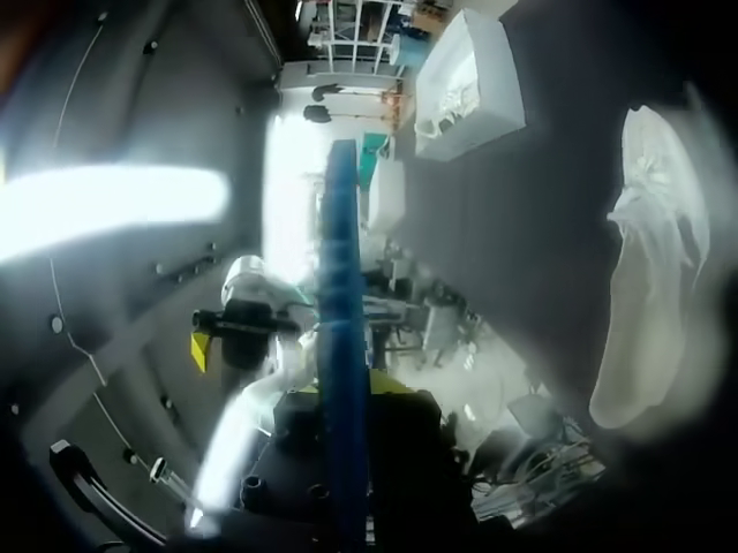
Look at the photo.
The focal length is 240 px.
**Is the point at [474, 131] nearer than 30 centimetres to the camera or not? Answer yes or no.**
No.

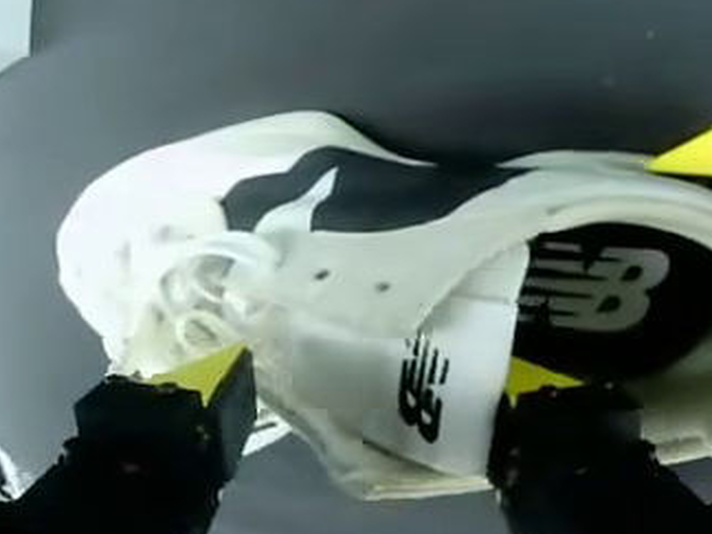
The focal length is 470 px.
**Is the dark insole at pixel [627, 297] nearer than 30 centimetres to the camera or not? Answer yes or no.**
Yes.

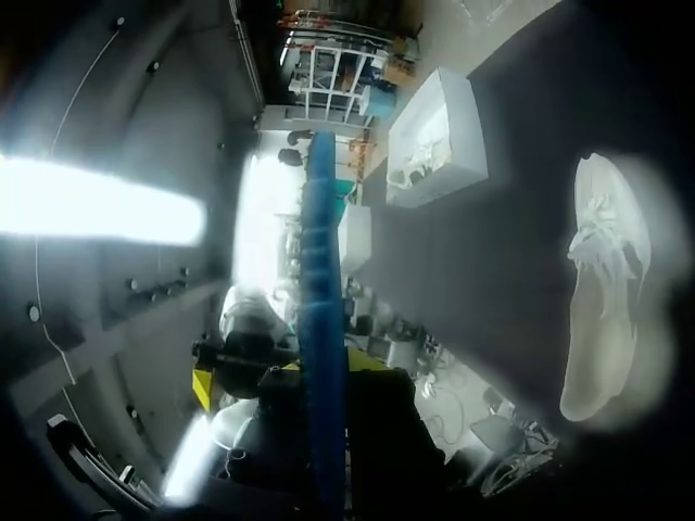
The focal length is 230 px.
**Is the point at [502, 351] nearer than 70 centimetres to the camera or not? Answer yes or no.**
Yes.

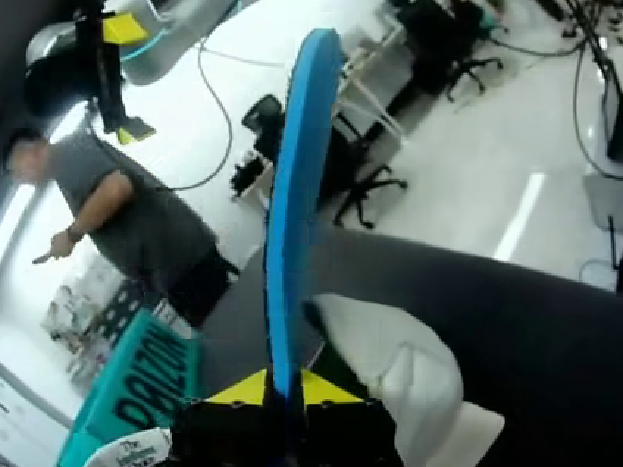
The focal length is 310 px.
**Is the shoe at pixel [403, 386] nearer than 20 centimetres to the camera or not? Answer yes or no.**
Yes.

